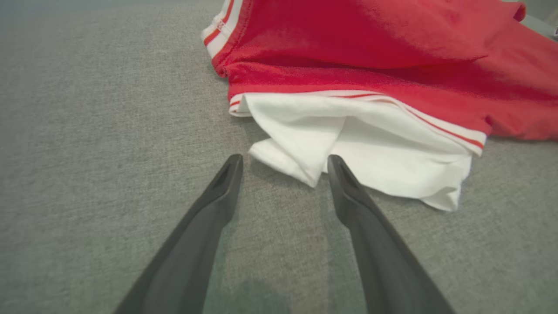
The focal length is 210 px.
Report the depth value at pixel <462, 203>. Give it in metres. roughly 0.118 m
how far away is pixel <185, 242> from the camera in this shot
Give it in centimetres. roughly 6.3 cm
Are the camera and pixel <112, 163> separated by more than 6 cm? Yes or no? yes
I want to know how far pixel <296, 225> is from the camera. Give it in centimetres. roughly 10.3 cm
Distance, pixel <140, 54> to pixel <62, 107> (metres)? roughly 0.066 m
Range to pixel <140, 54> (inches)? roughly 6.4 in
